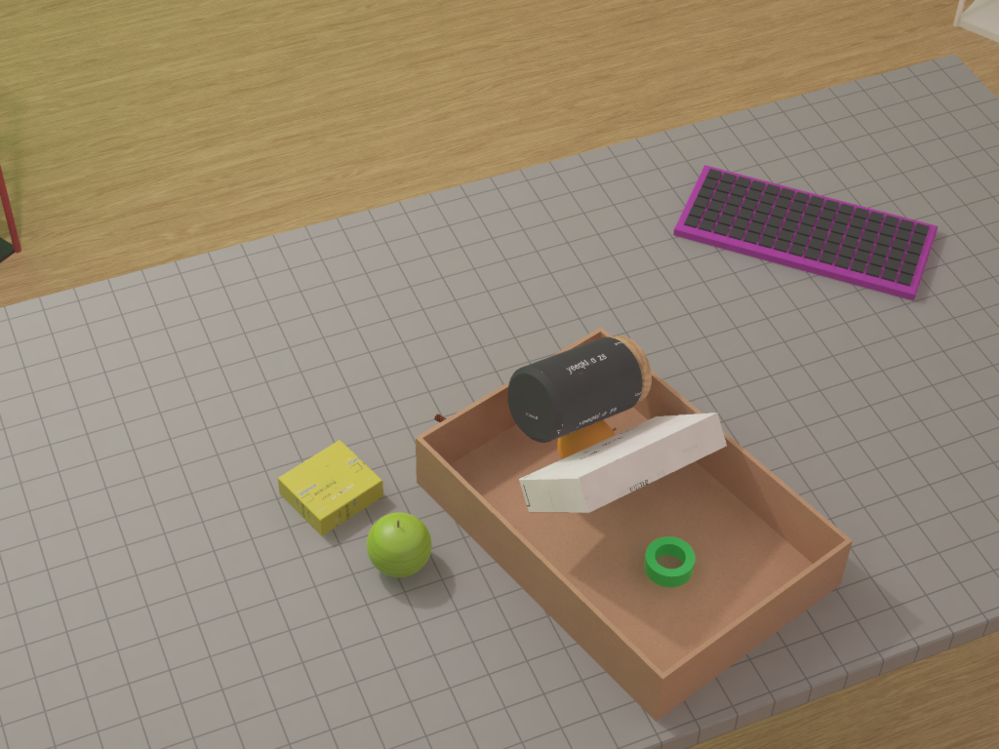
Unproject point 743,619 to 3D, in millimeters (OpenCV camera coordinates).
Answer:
(236, 237, 1696)

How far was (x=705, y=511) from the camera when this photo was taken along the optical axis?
1876 millimetres

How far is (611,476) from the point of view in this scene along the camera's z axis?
5.708ft

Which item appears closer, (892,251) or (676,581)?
(676,581)

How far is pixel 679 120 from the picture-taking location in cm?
336.4

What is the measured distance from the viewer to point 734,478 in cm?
187.6

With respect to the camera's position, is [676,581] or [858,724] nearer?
[676,581]

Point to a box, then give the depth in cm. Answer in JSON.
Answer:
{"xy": [331, 488], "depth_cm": 185.6}

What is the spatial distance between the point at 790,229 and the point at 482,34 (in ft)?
4.980

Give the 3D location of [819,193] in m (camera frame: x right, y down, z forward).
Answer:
(0.406, -0.229, 2.229)

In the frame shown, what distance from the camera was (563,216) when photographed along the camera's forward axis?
7.185ft

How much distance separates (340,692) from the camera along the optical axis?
171.9cm

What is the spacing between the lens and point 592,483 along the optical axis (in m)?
1.725

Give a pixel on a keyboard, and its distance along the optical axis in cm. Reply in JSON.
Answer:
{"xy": [807, 232], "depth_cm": 215.4}

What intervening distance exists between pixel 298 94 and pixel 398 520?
5.855 ft

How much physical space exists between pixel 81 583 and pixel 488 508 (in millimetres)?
424

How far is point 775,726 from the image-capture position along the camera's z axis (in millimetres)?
2468

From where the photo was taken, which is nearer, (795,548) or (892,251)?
(795,548)

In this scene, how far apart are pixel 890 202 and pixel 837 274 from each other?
168 mm
